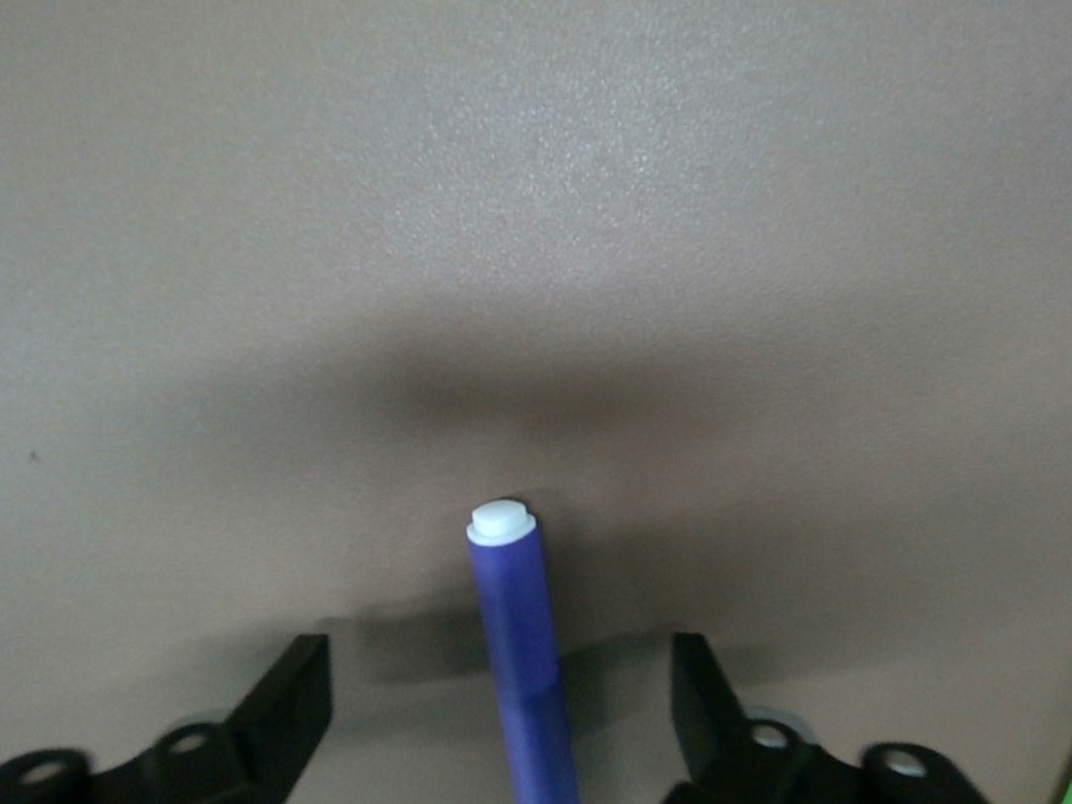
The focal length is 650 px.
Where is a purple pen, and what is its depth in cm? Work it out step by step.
Location: (521, 662)
Edge pixels: (489, 658), (557, 649)
Apparent size = √((557 - 489)² + (658 - 649)²) = 69 px
True size ≈ 1.5 cm
Distance from the camera = focal length · true size / apparent size = 650 · 1.5 / 69 = 14.1 cm
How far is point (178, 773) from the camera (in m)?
0.099
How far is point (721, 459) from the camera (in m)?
0.140
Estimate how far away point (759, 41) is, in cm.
12.3
